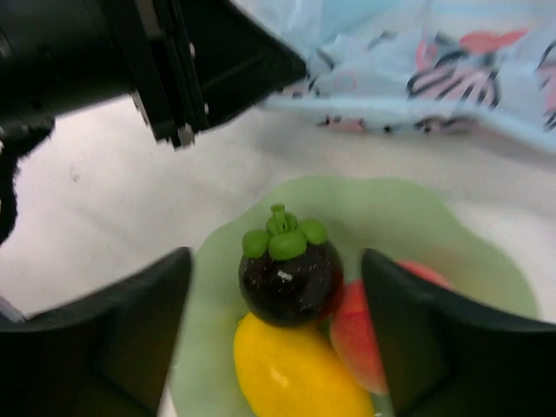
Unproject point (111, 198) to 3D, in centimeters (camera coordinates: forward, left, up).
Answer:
(32.7, 15.7, 0.8)

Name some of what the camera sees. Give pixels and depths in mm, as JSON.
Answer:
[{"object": "yellow fruit", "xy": [294, 370], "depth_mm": 206}, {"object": "dark mangosteen", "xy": [290, 279], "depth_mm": 189}]

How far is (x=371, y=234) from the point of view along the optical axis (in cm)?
22.8

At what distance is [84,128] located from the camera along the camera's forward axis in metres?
0.35

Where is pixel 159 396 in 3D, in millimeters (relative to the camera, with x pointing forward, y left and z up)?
(110, 37, -61)

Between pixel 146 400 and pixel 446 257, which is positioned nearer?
pixel 146 400

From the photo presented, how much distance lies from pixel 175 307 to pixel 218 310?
0.13 m

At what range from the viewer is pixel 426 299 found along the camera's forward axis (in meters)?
0.09

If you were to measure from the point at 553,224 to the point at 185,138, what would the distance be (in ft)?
0.84

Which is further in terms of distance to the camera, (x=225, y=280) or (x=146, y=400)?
(x=225, y=280)

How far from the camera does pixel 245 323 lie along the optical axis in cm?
23.5

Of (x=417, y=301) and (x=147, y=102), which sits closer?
(x=417, y=301)

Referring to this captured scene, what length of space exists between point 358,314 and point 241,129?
19.2cm

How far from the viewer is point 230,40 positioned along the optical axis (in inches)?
6.68

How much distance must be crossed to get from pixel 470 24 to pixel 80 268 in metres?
0.41

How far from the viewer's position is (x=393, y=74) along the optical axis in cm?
18.3

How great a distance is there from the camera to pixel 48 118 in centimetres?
14.5

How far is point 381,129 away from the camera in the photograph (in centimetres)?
28.1
